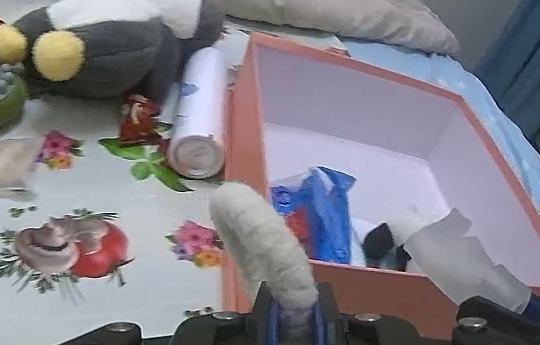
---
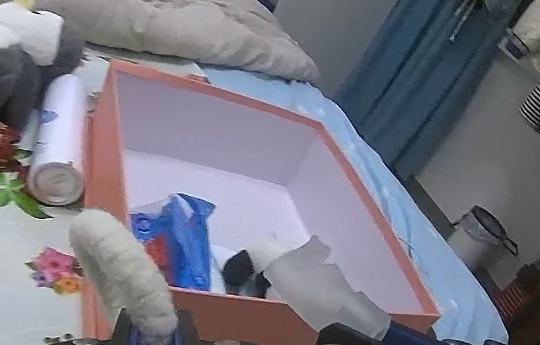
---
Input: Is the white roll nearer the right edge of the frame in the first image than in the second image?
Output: yes
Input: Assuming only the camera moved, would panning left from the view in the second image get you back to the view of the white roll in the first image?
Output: yes
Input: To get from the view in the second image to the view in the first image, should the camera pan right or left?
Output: left
